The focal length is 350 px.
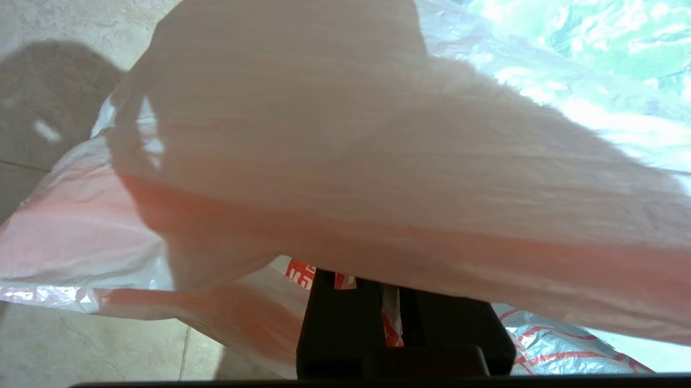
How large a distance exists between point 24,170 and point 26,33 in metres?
0.133

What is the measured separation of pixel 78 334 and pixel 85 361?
40 millimetres

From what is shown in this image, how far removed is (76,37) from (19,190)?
17.0cm

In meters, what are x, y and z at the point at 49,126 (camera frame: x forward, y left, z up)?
(0.348, 0.291, 0.074)

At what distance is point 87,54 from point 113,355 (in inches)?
13.81

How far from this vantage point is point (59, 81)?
338mm

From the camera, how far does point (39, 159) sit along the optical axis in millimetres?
355

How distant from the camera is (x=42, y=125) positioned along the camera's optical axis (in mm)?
347

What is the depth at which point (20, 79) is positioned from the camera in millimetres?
334

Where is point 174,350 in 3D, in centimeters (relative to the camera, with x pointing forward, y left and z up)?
(43.8, 21.0, -18.9)

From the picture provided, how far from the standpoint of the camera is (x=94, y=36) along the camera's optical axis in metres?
0.332

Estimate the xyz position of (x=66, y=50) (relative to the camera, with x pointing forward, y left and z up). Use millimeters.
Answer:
(331, 261, 143)

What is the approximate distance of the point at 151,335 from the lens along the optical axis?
1.406 ft

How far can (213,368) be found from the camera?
453 mm

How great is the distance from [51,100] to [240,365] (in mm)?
367

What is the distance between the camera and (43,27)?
325 millimetres

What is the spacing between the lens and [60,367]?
1.416 ft
